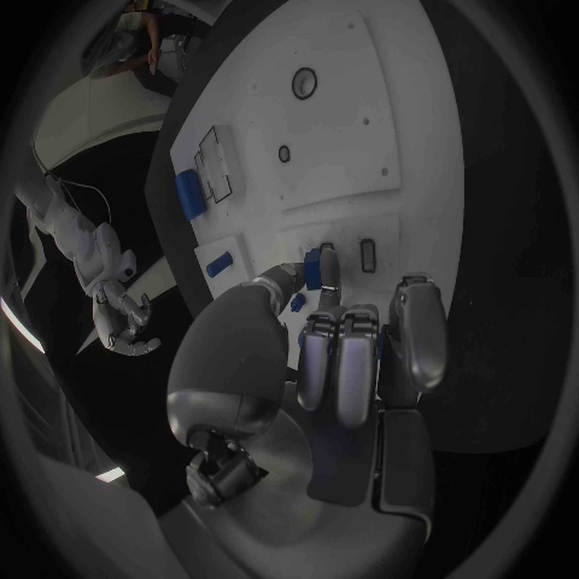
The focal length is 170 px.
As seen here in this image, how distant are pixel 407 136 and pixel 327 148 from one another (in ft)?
0.192

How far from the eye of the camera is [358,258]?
5.18 inches

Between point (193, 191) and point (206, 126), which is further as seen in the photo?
point (193, 191)

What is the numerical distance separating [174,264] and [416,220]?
637mm

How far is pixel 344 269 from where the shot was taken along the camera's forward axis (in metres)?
0.145

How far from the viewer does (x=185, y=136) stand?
18.8cm

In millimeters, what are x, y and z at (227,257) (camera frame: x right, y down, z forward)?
(-92, -38, 222)

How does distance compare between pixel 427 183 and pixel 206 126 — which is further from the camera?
pixel 206 126

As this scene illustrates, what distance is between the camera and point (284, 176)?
135mm

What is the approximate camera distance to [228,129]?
0.144m

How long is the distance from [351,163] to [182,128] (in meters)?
0.276

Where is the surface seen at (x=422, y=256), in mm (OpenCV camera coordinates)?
(103, -22, 105)

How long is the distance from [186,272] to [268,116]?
0.440 metres

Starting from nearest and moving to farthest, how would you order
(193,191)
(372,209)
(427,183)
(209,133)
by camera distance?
(427,183) → (372,209) → (209,133) → (193,191)

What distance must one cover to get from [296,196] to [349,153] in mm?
55

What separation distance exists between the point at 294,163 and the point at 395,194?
3.25 inches

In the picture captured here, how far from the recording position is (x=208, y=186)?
0.189 m

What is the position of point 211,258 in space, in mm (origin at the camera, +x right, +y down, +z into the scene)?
(-139, -44, 263)

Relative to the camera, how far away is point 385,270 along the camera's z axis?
0.122 metres

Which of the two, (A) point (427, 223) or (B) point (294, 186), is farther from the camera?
(B) point (294, 186)

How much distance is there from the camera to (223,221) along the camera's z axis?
0.222m

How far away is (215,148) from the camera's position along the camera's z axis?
0.147m

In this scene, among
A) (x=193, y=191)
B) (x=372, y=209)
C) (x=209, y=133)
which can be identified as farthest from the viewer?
(x=193, y=191)
